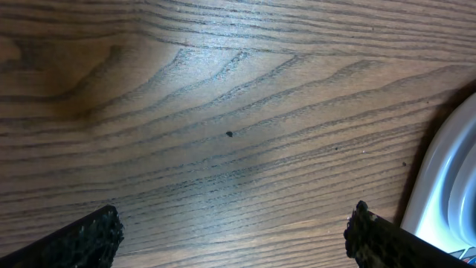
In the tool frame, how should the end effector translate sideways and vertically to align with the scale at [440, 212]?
right 6.5 inches, down 2.8 inches
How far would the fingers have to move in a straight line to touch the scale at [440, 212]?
7.7 inches
